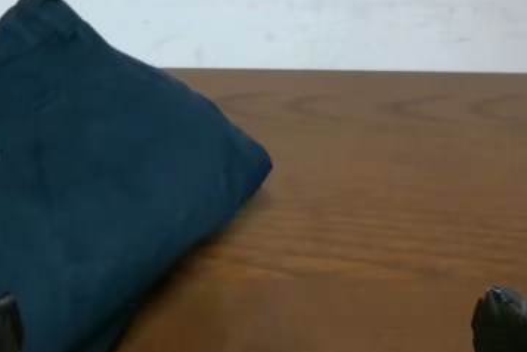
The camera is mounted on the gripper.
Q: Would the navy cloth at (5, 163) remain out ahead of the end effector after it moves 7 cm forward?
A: yes
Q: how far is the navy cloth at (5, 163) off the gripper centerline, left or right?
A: left by 138 mm
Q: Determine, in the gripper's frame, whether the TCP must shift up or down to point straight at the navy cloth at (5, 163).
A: down
